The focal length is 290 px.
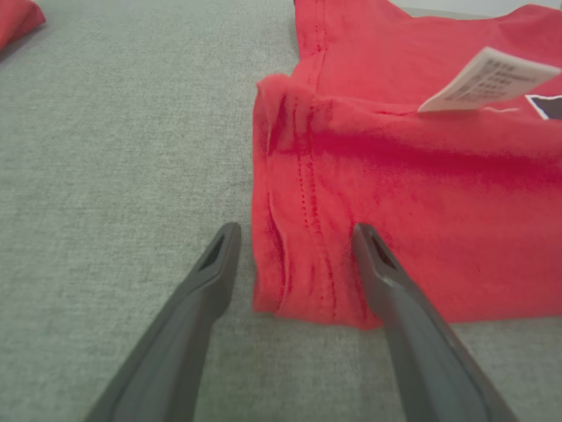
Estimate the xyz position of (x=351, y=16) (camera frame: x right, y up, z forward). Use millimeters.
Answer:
(43, 119, 170)

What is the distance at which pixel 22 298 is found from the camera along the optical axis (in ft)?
0.305

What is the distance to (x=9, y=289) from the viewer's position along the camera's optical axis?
0.309 ft

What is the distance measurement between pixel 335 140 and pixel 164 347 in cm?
8.8

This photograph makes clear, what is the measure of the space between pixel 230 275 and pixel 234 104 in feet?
0.299

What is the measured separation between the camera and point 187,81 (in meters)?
0.154

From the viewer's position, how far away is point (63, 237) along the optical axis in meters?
0.103

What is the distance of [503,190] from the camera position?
0.110 metres

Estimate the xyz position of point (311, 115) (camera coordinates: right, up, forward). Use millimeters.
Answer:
(12, 37, 109)

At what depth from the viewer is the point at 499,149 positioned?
0.108 meters

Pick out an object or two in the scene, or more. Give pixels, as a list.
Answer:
- small white tag (489, 79)

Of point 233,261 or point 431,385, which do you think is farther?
point 233,261

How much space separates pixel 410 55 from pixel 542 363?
158 millimetres

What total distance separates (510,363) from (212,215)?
0.108 m

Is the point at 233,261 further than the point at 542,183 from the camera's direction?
No

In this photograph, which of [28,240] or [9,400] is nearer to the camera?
[9,400]

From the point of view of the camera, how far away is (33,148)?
12.7 centimetres

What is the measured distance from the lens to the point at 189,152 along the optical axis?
0.125m
